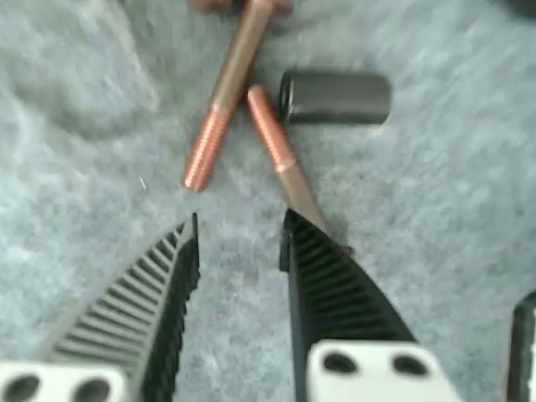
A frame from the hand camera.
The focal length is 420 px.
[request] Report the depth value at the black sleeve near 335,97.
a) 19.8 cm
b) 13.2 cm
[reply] b
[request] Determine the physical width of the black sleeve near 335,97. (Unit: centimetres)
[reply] 1.7 cm.
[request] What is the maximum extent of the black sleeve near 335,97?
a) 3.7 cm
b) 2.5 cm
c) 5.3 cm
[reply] a
